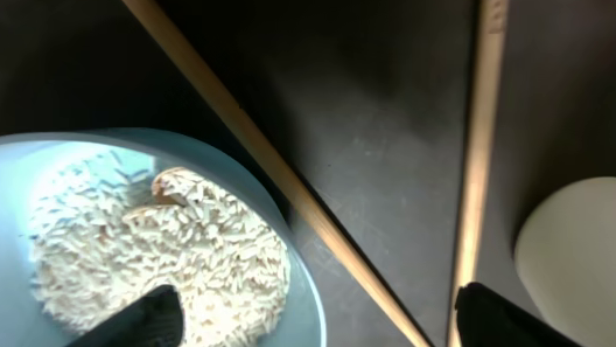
From point column 555, row 224 to the rice scraps @ column 162, row 250 it is 14.4 cm.
The vector from the white bowl @ column 289, row 275 to point column 130, row 109 has a length of 8.3 cm.
The white bowl @ column 289, row 275 sits 14.8 cm from the camera.
For the rice scraps @ column 162, row 250 versus point column 30, row 49, closer to the camera is point column 30, row 49.
Along the camera's viewing axis, point column 130, row 109 is 12.5 cm out.
The photo places point column 1, row 314 at a depth of 12.5 cm.
Going straight from point column 30, row 169 to point column 461, row 47 covers 14.6 cm.
